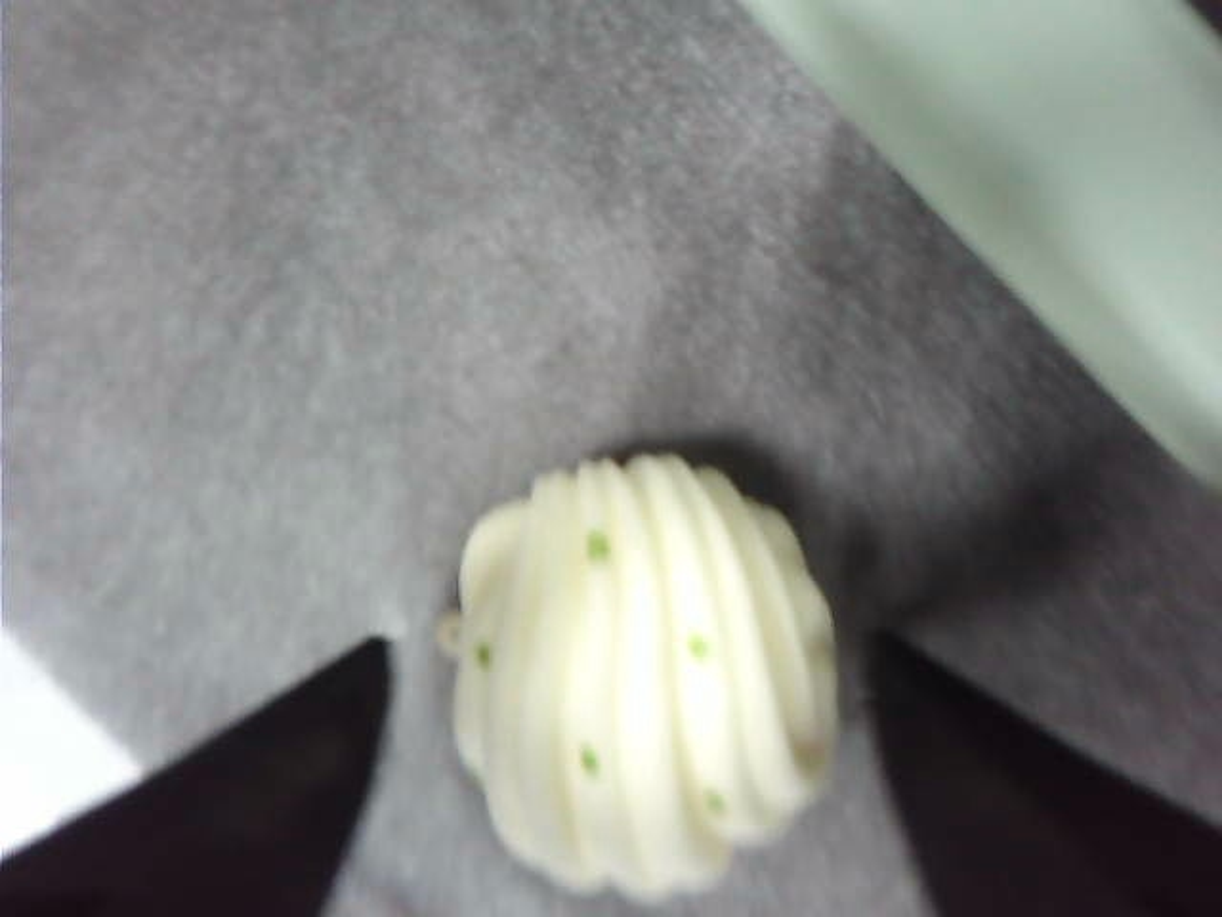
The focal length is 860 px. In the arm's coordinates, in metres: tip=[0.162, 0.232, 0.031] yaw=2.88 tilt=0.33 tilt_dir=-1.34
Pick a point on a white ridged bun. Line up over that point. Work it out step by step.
White ridged bun: pixel (640, 669)
Where the gripper would land: (633, 662)
Offset right in the image ≈ 0.004 m
Offset up in the image ≈ 0.005 m
Image right, in the arm's axes = (cos(yaw), sin(yaw)) = (cos(2.88), sin(2.88)) = (-0.966, 0.259)
Image up, in the arm's axes = (-sin(yaw), cos(yaw)) = (-0.259, -0.966)
Move = offset right × image right + offset up × image up = 0.004 × (-0.966, 0.259) + 0.005 × (-0.259, -0.966) = (-0.005, -0.004) m
Goal = tip + move = (0.162, 0.232) + (-0.005, -0.004) = (0.157, 0.228) m
Distance to move = √((-0.005)² + (-0.004)²) = 0.006 m
Lined up before the move (within 0.02 m)? 0.006 < 0.02, so yes
